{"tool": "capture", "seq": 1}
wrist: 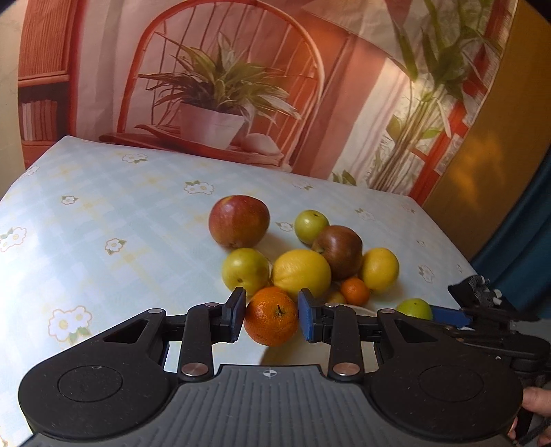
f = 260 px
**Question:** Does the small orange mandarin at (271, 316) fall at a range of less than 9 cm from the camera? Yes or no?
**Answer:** No

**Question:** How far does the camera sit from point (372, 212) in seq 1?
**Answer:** Approximately 49.3 cm

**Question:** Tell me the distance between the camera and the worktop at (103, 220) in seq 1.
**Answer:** Approximately 26.3 cm

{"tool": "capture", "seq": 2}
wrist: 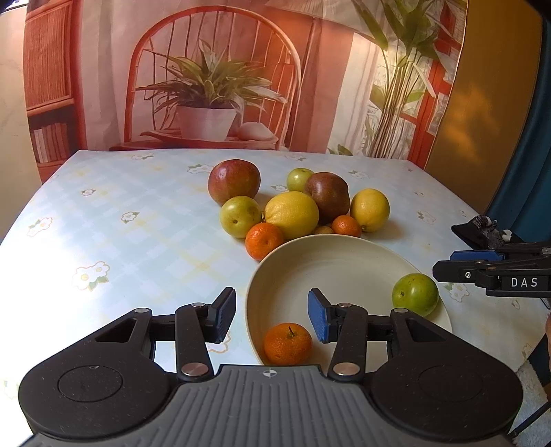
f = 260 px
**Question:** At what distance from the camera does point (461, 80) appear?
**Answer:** Approximately 53.4 cm

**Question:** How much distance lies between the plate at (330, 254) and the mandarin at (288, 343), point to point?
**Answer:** Approximately 13.2 cm

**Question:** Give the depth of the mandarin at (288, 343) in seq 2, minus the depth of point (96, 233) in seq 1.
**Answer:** -8.2 cm

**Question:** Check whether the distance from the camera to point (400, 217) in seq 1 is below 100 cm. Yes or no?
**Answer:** Yes

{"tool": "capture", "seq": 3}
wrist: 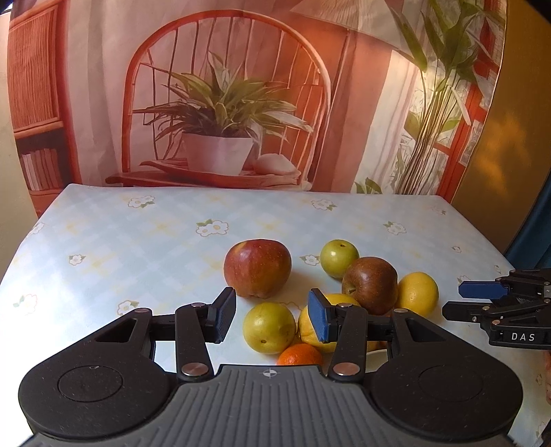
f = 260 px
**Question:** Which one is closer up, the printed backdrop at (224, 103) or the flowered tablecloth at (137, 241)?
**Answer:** The flowered tablecloth

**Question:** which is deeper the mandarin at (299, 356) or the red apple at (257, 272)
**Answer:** The red apple

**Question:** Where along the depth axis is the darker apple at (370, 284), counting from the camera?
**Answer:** Approximately 23.4 cm

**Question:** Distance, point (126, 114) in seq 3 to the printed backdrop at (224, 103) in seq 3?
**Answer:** Approximately 19.5 cm

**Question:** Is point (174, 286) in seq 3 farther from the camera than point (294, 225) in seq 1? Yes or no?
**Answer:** No

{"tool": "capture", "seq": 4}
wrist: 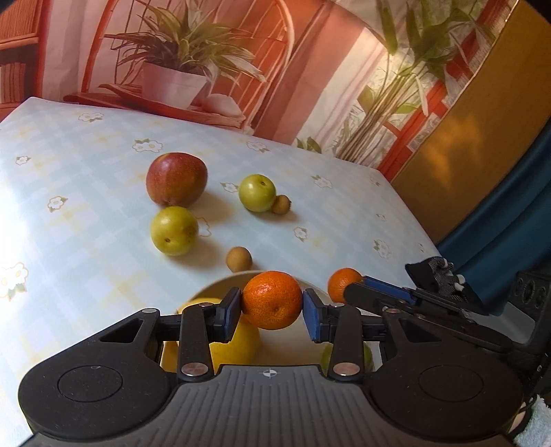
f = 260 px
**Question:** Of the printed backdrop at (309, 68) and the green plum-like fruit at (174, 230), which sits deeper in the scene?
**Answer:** The printed backdrop

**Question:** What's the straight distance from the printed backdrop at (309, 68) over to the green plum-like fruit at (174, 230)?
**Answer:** Approximately 47.1 cm

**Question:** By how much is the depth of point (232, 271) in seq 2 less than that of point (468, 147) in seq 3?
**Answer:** 30.2 cm

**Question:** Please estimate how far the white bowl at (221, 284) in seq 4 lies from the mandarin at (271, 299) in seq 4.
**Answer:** Approximately 8.9 cm

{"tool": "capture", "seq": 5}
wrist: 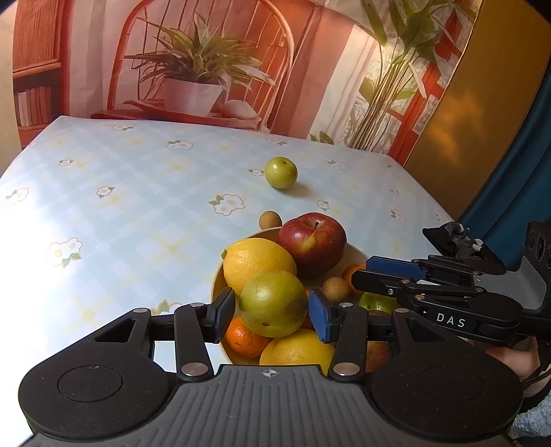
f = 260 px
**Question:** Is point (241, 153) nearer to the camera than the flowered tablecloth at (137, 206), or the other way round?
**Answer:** The flowered tablecloth at (137, 206)

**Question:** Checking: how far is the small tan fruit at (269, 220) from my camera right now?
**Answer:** Approximately 29.3 cm

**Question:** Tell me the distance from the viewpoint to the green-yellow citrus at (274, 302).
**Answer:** Approximately 13.7 cm

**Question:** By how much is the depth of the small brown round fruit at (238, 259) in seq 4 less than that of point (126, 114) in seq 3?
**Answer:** 16.0 cm

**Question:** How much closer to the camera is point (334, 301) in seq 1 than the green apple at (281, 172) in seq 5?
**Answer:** 9.7 cm

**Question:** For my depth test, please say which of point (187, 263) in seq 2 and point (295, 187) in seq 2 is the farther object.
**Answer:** Point (295, 187) in seq 2

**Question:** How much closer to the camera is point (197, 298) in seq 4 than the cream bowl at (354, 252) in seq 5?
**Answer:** 9.0 cm

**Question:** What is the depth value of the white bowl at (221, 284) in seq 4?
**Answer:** Approximately 21.3 cm

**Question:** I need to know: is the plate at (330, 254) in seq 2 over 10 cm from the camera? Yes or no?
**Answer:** Yes

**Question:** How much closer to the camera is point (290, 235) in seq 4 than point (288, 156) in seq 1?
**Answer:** 25.6 cm

